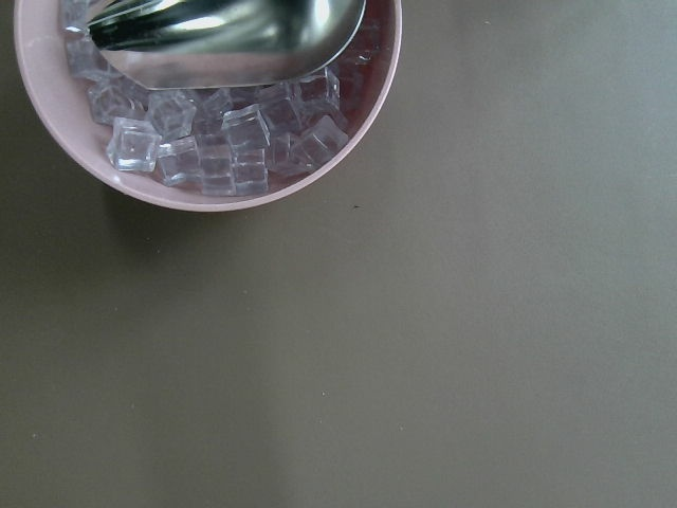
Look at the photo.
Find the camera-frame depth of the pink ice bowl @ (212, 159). Roughly 11.7in.
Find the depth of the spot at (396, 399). Roughly 13.5in.
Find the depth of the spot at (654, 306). Roughly 13.8in.
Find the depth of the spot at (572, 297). Roughly 13.8in.
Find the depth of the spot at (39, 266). Roughly 13.4in.
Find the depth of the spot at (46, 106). Roughly 9.9in.
